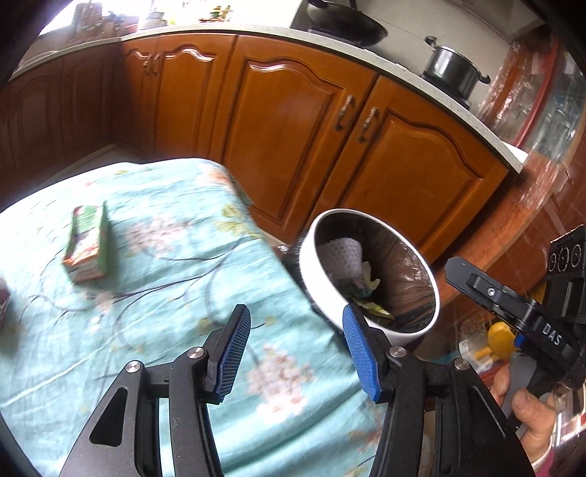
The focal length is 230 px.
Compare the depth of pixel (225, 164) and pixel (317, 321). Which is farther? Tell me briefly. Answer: It would be pixel (225, 164).
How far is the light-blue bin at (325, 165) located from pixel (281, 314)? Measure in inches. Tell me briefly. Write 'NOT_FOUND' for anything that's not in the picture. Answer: NOT_FOUND
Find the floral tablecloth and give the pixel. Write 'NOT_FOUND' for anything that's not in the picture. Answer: (165, 294)
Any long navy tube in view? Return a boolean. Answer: false
